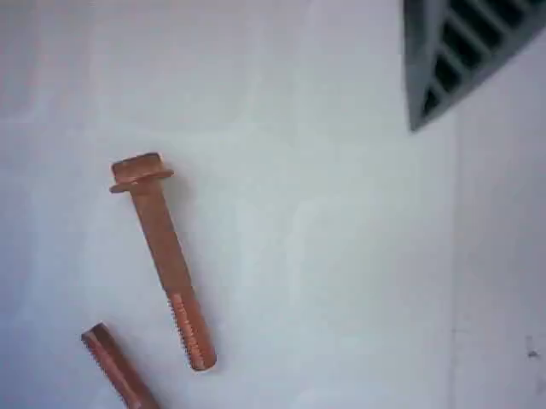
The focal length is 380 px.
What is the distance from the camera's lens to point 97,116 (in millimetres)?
228

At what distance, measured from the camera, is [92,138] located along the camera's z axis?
0.228 metres

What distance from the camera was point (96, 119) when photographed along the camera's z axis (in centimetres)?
22.8

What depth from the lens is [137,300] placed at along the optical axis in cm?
21.6

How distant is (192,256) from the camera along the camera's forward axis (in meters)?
0.227

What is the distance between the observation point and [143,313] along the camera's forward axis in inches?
8.49

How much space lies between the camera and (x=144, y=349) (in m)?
0.215

